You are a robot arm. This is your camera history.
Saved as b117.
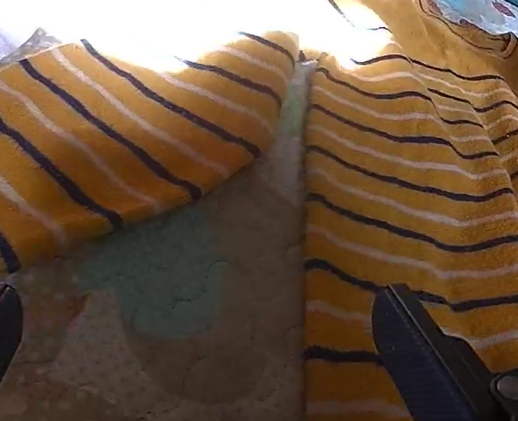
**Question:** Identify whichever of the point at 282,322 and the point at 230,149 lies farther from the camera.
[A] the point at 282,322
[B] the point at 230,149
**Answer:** B

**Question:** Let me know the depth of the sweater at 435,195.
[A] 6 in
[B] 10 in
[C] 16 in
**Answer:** B

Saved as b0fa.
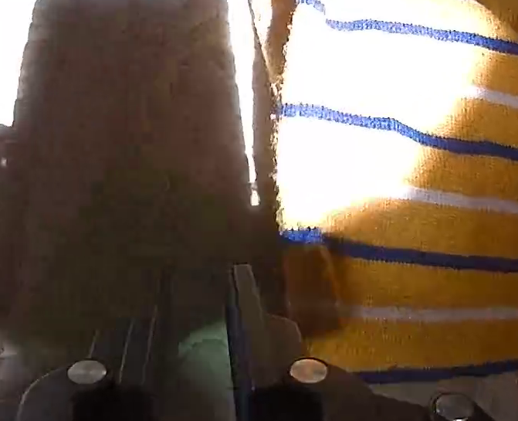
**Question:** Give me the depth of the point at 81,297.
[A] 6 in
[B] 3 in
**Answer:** A

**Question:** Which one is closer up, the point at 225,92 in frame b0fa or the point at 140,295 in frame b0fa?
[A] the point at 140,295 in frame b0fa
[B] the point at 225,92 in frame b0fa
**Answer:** A

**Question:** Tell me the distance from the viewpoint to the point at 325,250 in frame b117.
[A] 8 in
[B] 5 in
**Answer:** A

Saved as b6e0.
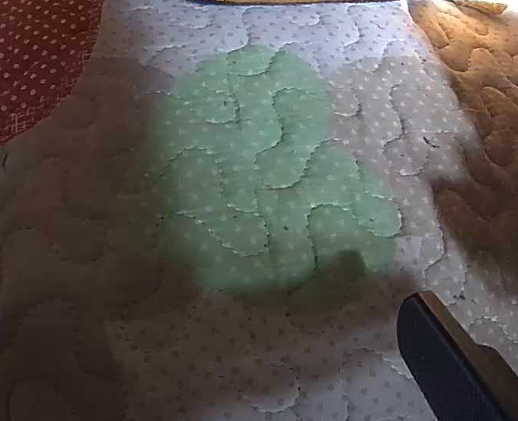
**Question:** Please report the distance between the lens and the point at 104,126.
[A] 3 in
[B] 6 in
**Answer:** B

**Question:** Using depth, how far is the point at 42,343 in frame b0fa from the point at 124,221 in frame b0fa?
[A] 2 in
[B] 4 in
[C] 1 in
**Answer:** A

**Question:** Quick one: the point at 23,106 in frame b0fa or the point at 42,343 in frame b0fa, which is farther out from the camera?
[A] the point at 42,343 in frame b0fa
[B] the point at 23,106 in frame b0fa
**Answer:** B

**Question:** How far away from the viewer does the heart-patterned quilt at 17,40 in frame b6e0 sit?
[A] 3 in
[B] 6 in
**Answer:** B

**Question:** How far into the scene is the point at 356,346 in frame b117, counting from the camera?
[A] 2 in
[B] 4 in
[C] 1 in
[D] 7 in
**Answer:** D

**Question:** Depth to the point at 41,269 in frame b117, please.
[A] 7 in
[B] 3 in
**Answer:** A

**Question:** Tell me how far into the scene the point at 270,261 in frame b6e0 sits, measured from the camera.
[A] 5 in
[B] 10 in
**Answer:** A

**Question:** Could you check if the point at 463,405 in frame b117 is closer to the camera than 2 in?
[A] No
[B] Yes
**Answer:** A

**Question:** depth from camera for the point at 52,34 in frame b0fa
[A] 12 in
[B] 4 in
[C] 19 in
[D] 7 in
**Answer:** D

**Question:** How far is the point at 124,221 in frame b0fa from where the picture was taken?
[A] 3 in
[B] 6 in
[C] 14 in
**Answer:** B

